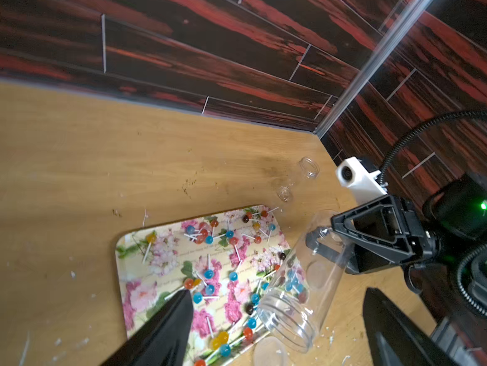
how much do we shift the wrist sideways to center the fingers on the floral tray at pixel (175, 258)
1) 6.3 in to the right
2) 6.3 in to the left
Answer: 2
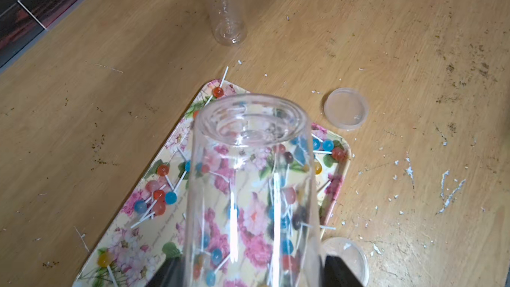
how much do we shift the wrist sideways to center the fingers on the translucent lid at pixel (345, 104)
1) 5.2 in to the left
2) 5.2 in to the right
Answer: 2
